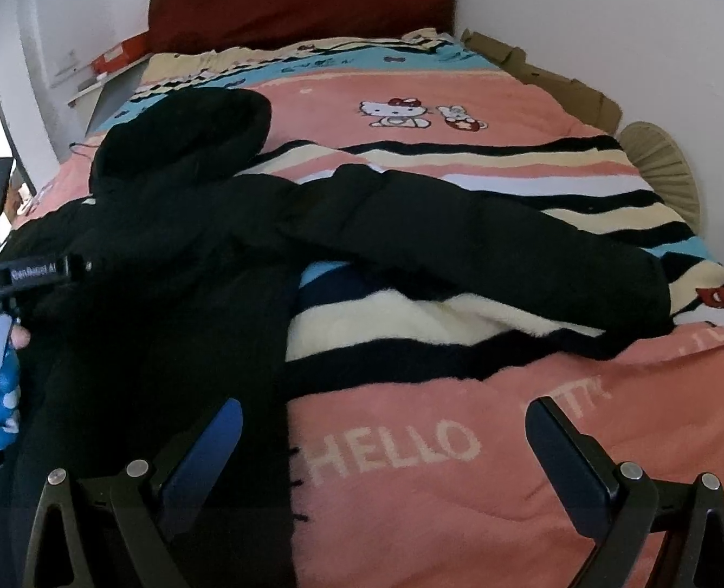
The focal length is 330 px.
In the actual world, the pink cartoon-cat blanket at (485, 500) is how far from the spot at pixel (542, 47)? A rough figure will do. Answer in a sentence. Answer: I get 1104 millimetres.
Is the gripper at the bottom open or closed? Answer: Open
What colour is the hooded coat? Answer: Black
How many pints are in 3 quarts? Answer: 6 pints
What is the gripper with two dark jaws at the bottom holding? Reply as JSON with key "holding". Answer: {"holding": null}
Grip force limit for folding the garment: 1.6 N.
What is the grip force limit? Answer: 1.6 N
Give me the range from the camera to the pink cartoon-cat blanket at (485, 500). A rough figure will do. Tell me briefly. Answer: Depth: 156 millimetres.
